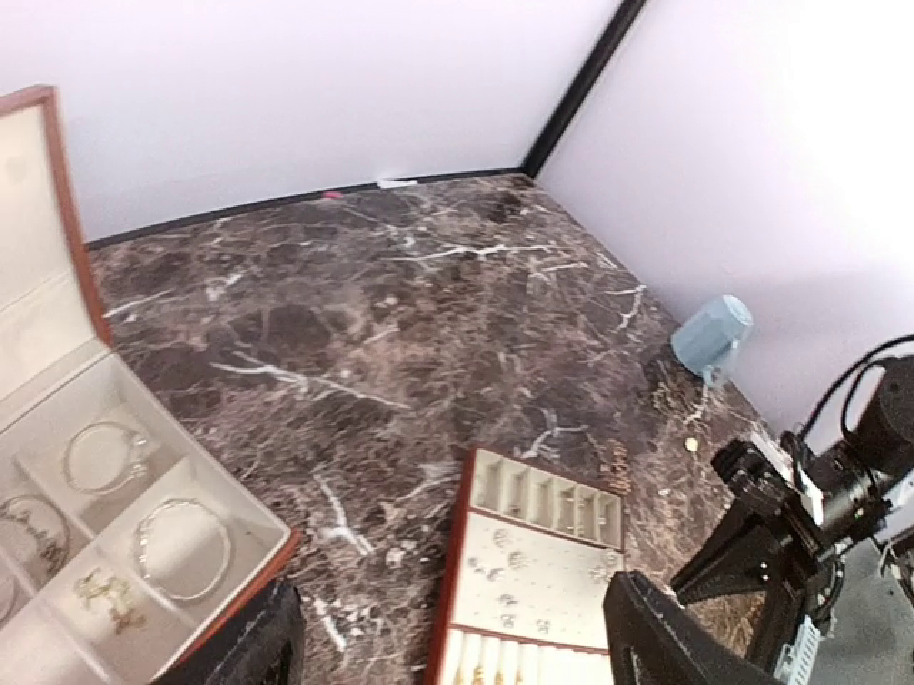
To open up the sideways distance to the marble @ (347, 341), should the arm shift right or left as seen by the wrist camera?
(1) left
(2) right
=> (2)
Suppose the image is mirrored across its vertical midline. Is the box @ (124, 521) then left or right of centre?
(1) left
(2) right
=> (2)
